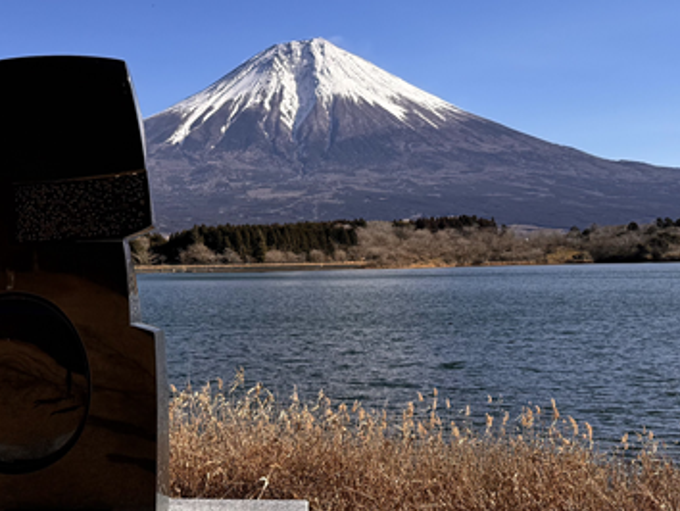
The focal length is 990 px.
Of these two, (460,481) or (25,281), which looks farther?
(460,481)

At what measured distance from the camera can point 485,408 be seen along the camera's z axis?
19.0 metres

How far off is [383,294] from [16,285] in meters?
61.6

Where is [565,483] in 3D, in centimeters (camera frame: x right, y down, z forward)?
(201, 208, 926)

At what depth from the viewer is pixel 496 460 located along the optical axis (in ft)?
32.1

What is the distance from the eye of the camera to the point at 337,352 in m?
30.4

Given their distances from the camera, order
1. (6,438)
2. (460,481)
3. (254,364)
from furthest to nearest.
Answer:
(254,364)
(460,481)
(6,438)

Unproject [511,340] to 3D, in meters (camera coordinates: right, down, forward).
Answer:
(5.64, 2.91, 34.18)

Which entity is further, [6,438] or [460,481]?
[460,481]

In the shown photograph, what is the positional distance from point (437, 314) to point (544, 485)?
125 feet

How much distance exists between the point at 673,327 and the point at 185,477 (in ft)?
109

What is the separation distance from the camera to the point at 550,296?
198 ft

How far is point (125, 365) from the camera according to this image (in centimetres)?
424

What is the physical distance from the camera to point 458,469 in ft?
31.5

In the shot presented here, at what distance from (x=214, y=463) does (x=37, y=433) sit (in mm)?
5411

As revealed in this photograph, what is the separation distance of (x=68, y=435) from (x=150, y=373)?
1.53 ft

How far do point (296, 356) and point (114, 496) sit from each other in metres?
24.9

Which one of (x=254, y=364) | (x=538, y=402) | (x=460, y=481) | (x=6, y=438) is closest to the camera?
(x=6, y=438)

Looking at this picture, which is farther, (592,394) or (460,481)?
(592,394)

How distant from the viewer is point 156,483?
13.8 feet

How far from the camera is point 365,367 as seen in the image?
26434mm

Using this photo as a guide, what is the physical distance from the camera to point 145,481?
4225 mm

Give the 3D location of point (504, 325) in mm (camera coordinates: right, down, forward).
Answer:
(6399, 2852, 40641)
